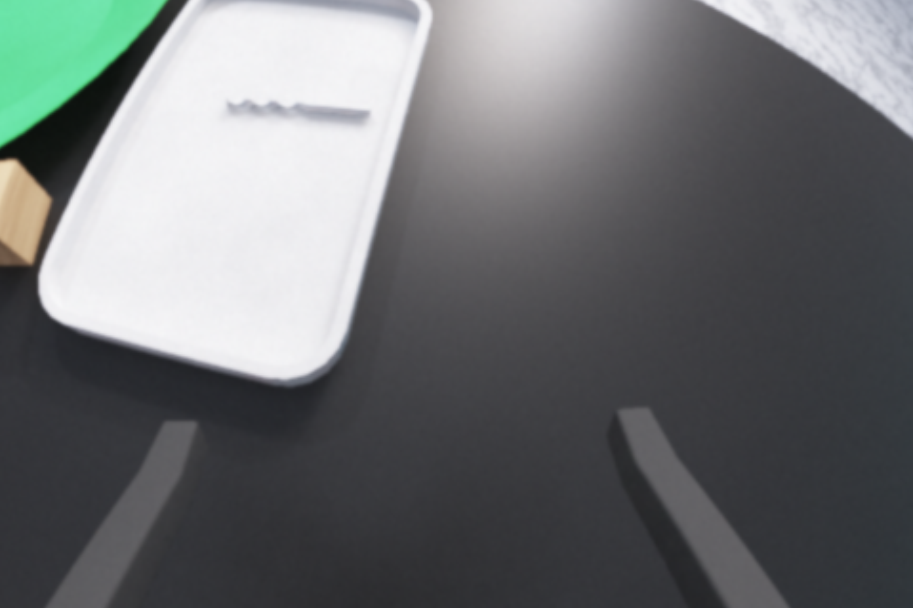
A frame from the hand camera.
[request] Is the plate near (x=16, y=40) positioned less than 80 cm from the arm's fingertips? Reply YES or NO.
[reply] YES
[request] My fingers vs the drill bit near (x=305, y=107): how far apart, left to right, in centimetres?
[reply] left: 4.1 cm
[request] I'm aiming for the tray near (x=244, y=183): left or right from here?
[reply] left
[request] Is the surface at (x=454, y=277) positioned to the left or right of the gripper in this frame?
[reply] right
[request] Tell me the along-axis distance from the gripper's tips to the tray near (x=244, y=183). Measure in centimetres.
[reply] approximately 11.9 cm
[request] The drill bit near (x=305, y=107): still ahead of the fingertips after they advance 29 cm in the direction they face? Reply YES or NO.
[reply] NO
